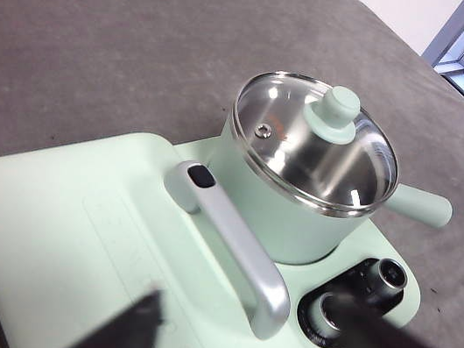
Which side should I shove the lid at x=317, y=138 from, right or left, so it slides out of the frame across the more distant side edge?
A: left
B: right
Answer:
B: right
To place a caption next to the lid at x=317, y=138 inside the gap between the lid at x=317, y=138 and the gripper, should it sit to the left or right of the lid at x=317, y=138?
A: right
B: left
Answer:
B: left
